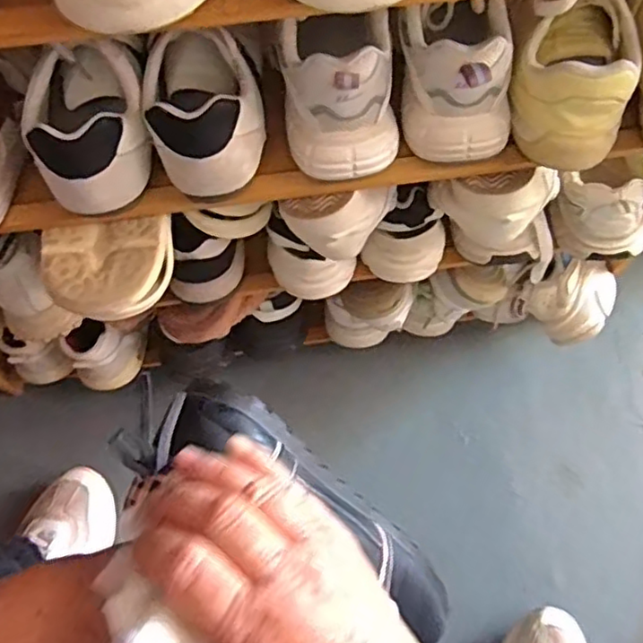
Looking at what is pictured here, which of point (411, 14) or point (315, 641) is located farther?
point (411, 14)

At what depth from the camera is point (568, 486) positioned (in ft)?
2.619

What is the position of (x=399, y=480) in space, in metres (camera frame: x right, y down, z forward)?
(0.100, 0.188, 0.830)

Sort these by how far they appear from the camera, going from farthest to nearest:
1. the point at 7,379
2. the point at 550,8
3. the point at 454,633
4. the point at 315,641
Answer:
the point at 7,379 → the point at 454,633 → the point at 550,8 → the point at 315,641

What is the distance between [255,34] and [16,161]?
21.6 cm

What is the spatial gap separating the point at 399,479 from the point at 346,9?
0.640 meters

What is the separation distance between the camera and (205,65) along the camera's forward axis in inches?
19.28

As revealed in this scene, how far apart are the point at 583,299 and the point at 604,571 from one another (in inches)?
12.09

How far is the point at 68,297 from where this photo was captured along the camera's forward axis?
0.483 meters

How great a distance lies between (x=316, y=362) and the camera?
85.7cm

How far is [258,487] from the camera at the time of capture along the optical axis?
0.304 metres

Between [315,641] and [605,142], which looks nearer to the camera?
[315,641]

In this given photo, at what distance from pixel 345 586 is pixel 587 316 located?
0.548 m

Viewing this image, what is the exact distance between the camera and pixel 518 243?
0.634 metres

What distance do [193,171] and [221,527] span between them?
0.858 feet

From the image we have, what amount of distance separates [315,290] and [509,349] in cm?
32.9

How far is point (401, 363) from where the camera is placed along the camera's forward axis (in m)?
0.859

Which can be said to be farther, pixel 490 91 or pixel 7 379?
pixel 7 379

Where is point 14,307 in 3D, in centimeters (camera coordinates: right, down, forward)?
(-27.9, -1.9, 59.1)

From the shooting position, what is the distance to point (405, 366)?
85.8 centimetres

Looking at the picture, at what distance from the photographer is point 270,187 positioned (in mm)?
489

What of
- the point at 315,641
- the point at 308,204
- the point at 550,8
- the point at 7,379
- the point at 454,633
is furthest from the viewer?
the point at 7,379

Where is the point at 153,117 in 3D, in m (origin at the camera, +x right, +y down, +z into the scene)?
(-0.117, -0.145, 0.423)
